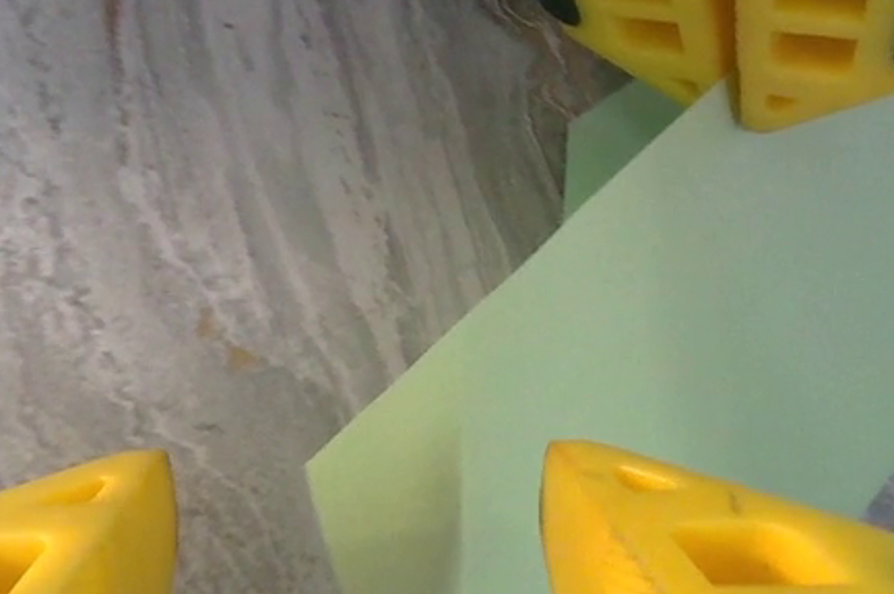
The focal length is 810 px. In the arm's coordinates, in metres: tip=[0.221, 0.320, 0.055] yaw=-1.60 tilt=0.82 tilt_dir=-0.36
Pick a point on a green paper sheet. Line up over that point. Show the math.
Green paper sheet: pixel (758, 308)
Where the gripper would land: (281, 477)
Gap right in the picture ≈ 0.080 m
Gap up in the picture ≈ 0.026 m
Picture right, in the arm's axes = (cos(yaw), sin(yaw)) = (cos(-1.60), sin(-1.60)) = (-0.029, -1.000)
Picture up, in the arm's axes = (-sin(yaw), cos(yaw)) = (1.000, -0.029)
Move = gap right × picture right + gap up × picture up = 0.080 × (-0.029, -1.000) + 0.026 × (1.000, -0.029) = (0.024, -0.081) m
New position = tip + move = (0.221, 0.320) + (0.024, -0.081) = (0.245, 0.239) m
Length of the move = √(0.024² + (-0.081)²) = 0.084 m
Lined up to begin with (within 0.02 m)? 0.084 ≥ 0.02, so no
